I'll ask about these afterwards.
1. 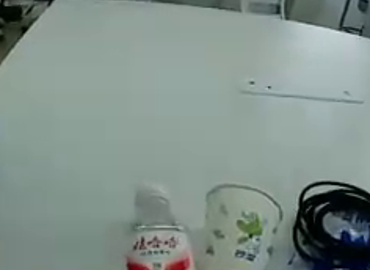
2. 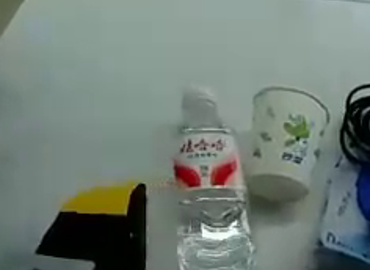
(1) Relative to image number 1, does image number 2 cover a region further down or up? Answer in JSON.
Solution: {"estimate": "down"}
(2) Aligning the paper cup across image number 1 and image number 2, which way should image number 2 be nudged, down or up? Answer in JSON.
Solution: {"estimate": "down"}
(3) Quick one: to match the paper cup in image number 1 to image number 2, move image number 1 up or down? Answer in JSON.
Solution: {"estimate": "up"}
